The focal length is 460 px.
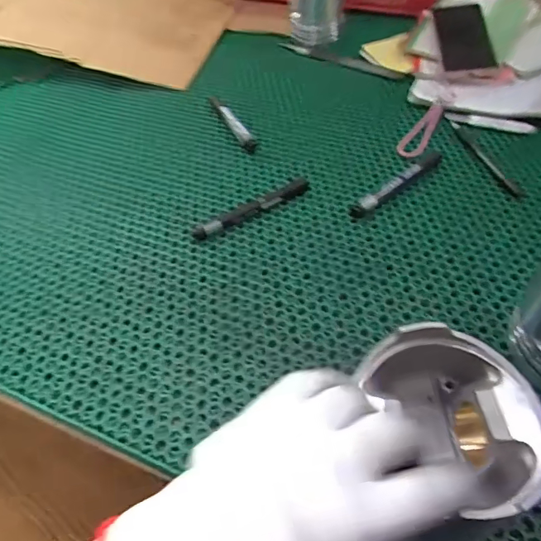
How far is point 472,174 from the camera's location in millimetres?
523

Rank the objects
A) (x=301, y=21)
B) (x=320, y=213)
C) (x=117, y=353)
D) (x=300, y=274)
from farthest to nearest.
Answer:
(x=301, y=21) > (x=320, y=213) > (x=300, y=274) > (x=117, y=353)

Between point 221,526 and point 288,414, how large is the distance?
5.3 cm

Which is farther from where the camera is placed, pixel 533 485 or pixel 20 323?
pixel 20 323

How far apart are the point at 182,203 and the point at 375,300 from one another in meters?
0.247

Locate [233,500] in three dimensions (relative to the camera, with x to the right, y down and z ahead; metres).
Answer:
(-0.015, 0.095, 0.192)

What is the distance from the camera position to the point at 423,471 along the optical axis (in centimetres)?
19.6

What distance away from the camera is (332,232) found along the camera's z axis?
0.494 m

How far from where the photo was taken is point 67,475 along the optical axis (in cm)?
80.9

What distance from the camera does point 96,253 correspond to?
49.2 cm

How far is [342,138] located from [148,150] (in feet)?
0.827

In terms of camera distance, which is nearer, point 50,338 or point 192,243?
point 50,338

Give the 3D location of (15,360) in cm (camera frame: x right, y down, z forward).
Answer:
(-22.7, 8.0, 41.3)

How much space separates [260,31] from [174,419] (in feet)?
2.208

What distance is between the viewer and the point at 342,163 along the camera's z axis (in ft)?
1.864

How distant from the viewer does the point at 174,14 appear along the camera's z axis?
80.6 cm

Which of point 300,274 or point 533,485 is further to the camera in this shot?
point 300,274

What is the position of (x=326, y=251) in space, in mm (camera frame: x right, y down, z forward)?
(57, -20, 477)

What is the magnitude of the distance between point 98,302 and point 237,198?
19.2cm

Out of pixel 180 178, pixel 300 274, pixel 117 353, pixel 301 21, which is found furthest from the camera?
pixel 301 21

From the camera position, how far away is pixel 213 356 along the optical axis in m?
0.407

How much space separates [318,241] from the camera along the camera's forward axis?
487 millimetres

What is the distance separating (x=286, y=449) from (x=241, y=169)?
422 mm
